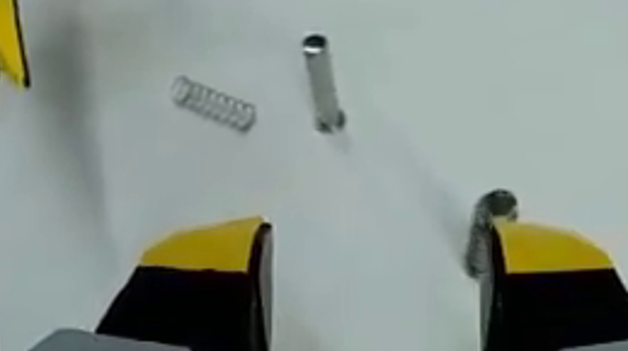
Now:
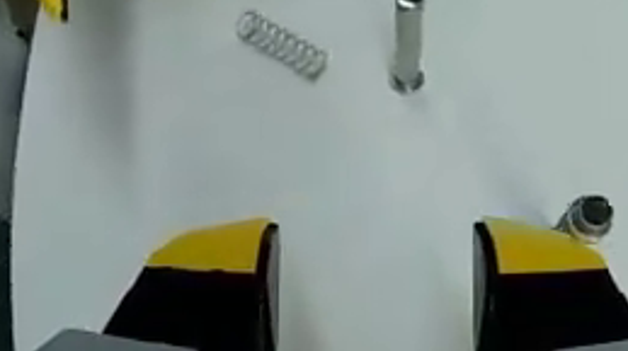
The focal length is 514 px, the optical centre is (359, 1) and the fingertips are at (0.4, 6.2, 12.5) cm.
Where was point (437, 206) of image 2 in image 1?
[370, 235]
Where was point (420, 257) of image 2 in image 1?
[361, 280]
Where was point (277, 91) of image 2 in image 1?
[214, 146]
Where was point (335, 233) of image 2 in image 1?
[280, 266]
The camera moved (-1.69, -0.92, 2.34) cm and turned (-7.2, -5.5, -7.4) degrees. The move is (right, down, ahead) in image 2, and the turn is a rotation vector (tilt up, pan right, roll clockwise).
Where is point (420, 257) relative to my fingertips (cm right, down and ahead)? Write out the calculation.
Match in image 1: (361, 280)
Lens distortion: large, but it has little effect on this depth
Without the rotation = (361, 280) rotated by (7.2, 5.5, 7.4) degrees = (379, 203)
Parallax in y = 203 - 257 = -54 px
Pixels from centre = 203 - 1 = 202 px
Depth = (focal length * move down - pixels from centre * move ahead) / parallax = (514 * (-0.92) - 202 * 2.34) / (-54) = (-472.88 - 472.68) / (-54) = -945.56 / (-54) = 17.5 cm
Right of the camera ~ 2.3 cm
Down from the camera ~ 9.6 cm
Offset = (right, down, depth) - fingertips = (2.3, 9.6, 17.5) - (0.4, 6.2, 12.5) = (1.9, 3.4, 5.0) cm
Would closing now pinch that exact spot? no
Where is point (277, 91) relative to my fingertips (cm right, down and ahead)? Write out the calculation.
Match in image 1: (214, 146)
Lens distortion: too large to triangulate
Depth ~ 24.3 cm
Right of the camera = (x - centre x) * depth / focal length = (277 - 359) * 24.3 / 514 = -3.9 cm
Down from the camera = (y - centre y) * depth / focal length = (91 - 1) * 24.3 / 514 = 4.3 cm
Offset = (right, down, depth) - fingertips = (-3.9, 4.3, 24.3) - (0.4, 6.2, 12.5) = (-4.3, -1.9, 11.8) cm
Would closing now pinch that exact spot? no
